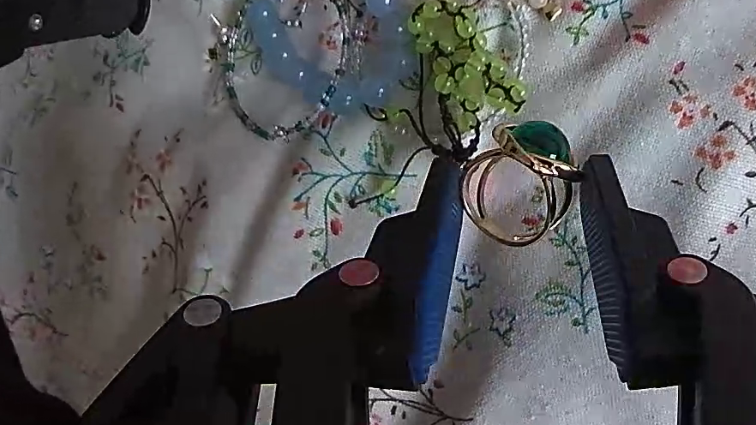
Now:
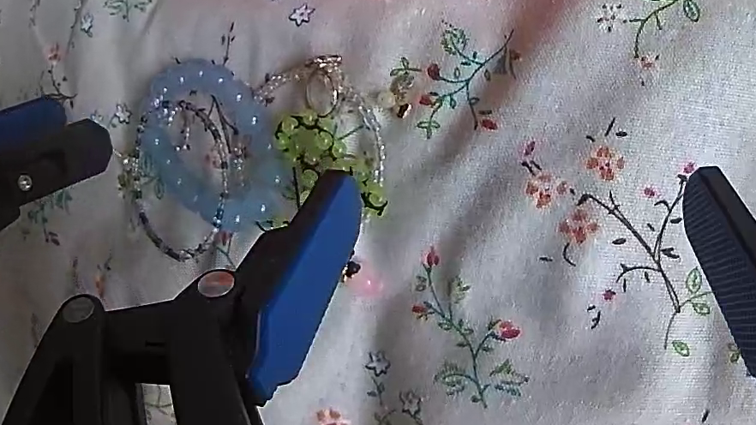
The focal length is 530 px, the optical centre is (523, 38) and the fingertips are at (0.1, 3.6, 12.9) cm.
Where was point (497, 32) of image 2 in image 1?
out of view
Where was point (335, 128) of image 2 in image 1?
[477, 20]
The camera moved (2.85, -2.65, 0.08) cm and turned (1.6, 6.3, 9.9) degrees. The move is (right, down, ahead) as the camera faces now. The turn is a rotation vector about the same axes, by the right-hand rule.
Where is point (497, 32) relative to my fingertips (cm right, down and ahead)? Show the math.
In image 1: out of view, so can't triangulate
Depth ≈ 17.4 cm
Right of the camera = (x − centre x) × depth / focal length = (497 − 523) × 17.4 / 530 = -0.9 cm
Down from the camera = (y − centre y) × depth / focal length = (32 − 38) × 17.4 / 530 = -0.2 cm
From the fingertips = (right, down, depth) − fingertips = (-0.9, -0.2, 17.4) − (0.1, 3.6, 12.9) = (-1.0, -3.8, 4.5) cm
If I closed now, would that point be between the fingertips? no
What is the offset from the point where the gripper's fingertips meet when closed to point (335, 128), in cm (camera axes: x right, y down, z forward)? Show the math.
In image 1: (477, 20)
Lens distortion: too large to triangulate
Depth ≈ 16.7 cm
Right of the camera ≈ -6.3 cm
Down from the camera ≈ 3.0 cm
From the fingertips = (right, down, depth) − fingertips = (-6.3, 3.0, 16.7) − (0.1, 3.6, 12.9) = (-6.4, -0.6, 3.8) cm
If I closed now, would that point be between the fingertips? no
